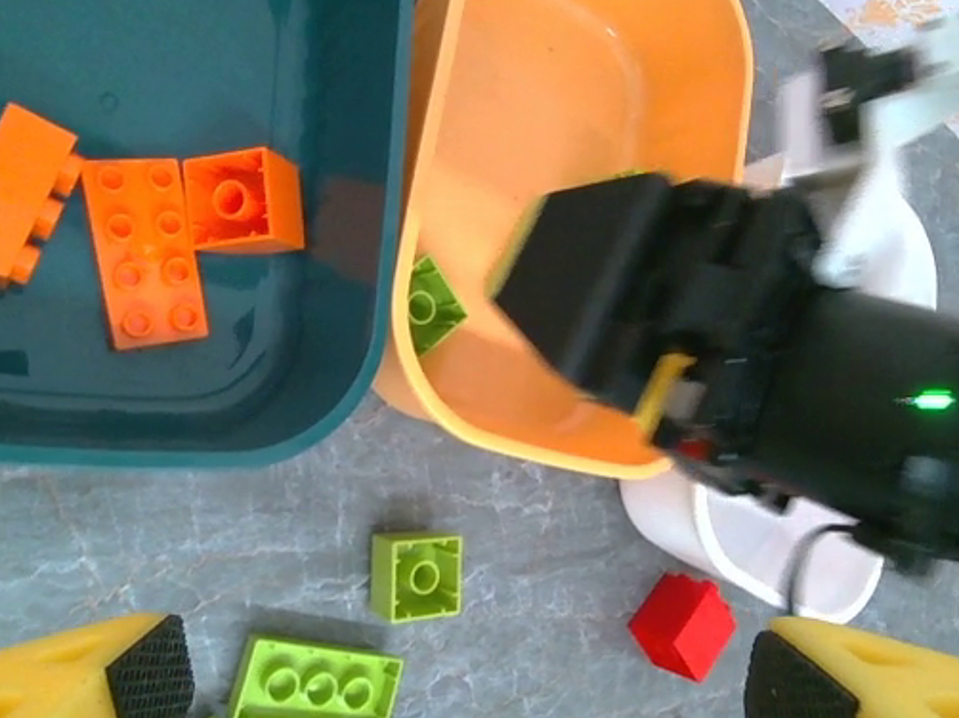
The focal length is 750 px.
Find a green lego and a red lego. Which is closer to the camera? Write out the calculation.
Green lego: at (415, 564), depth ~ 29.8 cm
Red lego: at (682, 625), depth ~ 37.1 cm
Depths: 29.8 < 37.1
Closer: green lego
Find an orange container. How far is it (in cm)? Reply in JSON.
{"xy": [585, 48], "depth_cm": 37.9}
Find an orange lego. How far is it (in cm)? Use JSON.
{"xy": [29, 167], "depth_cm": 21.8}
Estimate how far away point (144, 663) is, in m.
0.082
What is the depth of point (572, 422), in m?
0.362
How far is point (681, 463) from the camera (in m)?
0.209
